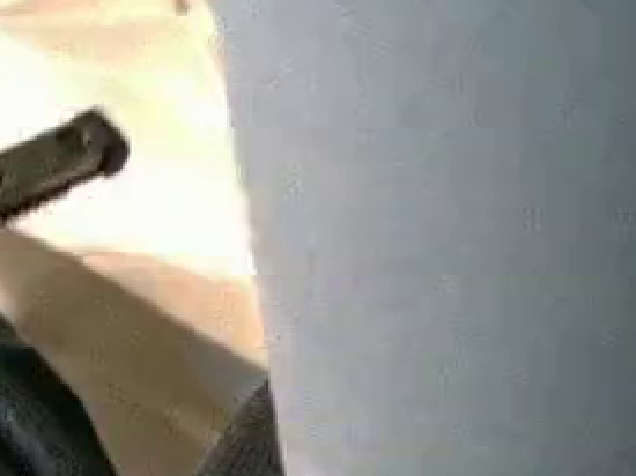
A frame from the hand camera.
Q: Given the spot at pixel (519, 220) and the spot at pixel (119, 225), return the one closer to the camera.
A: the spot at pixel (519, 220)
Q: Give me the range from the camera to the spot at pixel (255, 116).
A: 5.0 cm
Q: Let me know the depth of the spot at pixel (433, 181).
A: 4.4 cm
Q: What's the distance to the spot at pixel (484, 199) from the camera position?
A: 4.4 cm
Q: At what distance from the camera does the spot at pixel (486, 433) appear?
A: 5.1 cm
Q: What's the camera's distance to the spot at pixel (526, 283)?
A: 4.5 cm
